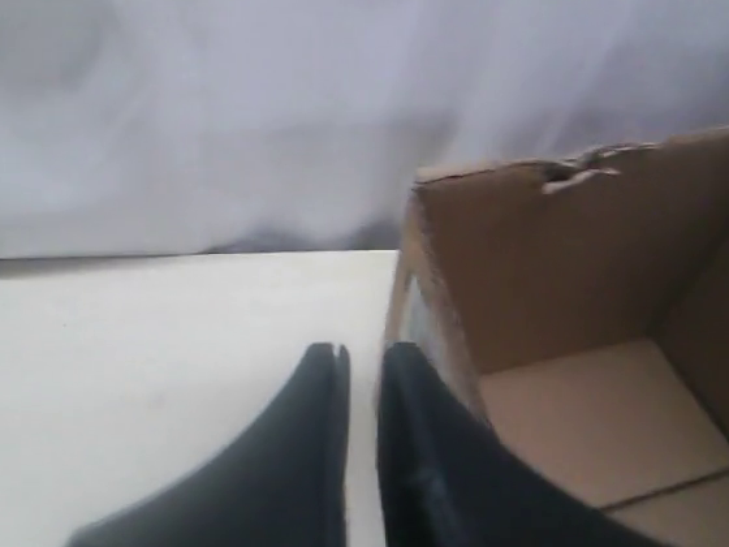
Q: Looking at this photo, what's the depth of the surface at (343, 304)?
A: 0.47 meters
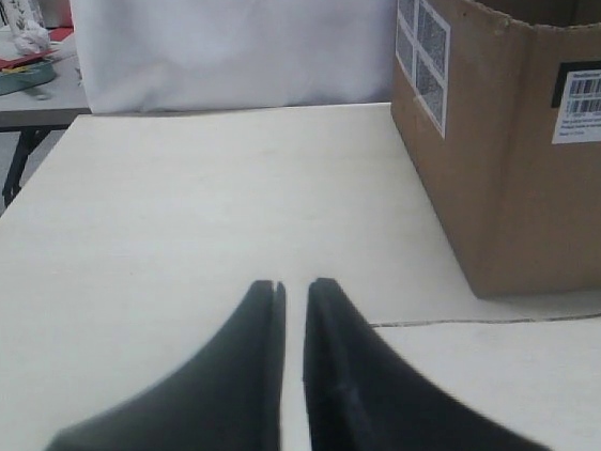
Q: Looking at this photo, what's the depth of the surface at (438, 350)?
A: 0.35 meters
